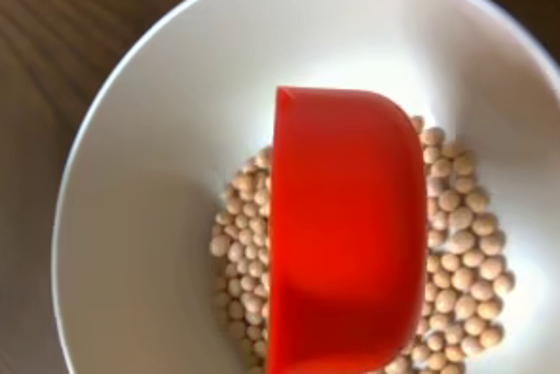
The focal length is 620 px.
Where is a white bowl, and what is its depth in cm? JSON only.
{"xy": [317, 19], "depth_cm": 18.4}
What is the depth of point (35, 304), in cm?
35.6
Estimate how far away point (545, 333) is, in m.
0.176
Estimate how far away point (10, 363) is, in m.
0.365
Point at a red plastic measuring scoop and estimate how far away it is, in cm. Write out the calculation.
Position in the image: (346, 177)
Edges: (270, 282), (422, 285)
Apparent span = sqrt((422 - 270)**2 + (285 - 282)**2) = 152 px
True span ~ 2.5 cm
Depth = focal length * true span / apparent span = 620 * 2.5 / 152 = 10.2 cm
